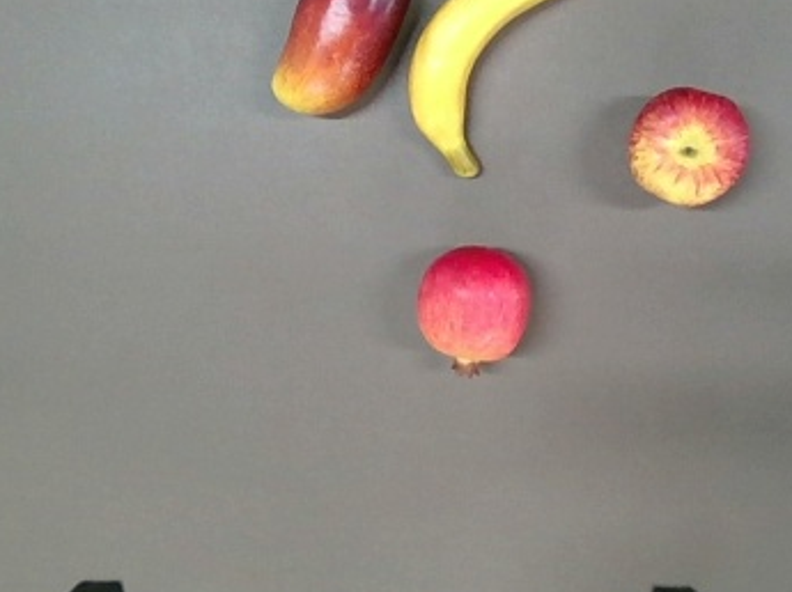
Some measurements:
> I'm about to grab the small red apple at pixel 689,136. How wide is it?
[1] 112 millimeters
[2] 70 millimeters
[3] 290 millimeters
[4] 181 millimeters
2
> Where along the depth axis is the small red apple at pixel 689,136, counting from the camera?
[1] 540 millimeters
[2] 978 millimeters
1
